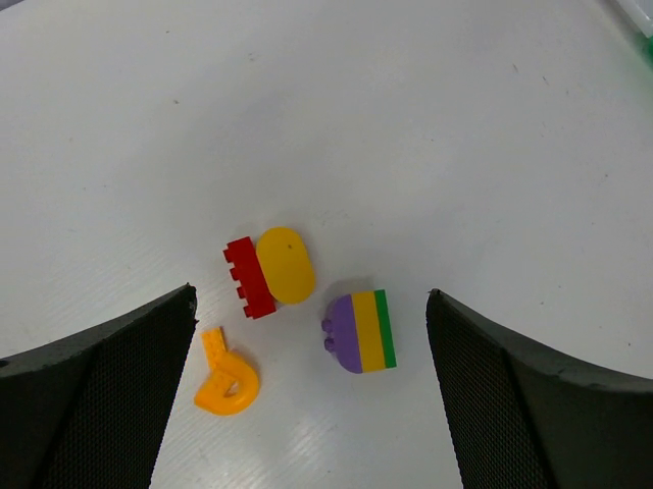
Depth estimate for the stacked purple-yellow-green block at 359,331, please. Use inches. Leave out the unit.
12.7
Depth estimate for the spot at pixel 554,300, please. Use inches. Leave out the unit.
15.4
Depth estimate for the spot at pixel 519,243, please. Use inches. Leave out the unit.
15.5
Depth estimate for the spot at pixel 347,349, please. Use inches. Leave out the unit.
12.5
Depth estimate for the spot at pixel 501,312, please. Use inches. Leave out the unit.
15.0
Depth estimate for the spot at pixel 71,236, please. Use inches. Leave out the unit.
12.7
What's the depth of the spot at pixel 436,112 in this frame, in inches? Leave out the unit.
15.7
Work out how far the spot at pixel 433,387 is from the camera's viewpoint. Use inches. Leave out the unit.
14.1
